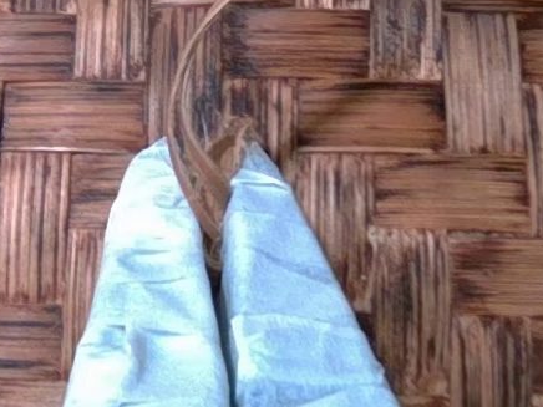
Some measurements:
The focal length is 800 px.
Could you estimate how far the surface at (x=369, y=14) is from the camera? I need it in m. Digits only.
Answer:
0.143
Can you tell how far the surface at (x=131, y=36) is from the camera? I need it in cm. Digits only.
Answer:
14.2
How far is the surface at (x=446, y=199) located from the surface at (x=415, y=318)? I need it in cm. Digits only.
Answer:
2.0
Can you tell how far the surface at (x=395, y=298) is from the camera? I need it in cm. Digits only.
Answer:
13.5
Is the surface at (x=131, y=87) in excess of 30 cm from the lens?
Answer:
no
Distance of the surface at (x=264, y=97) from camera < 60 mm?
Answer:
no
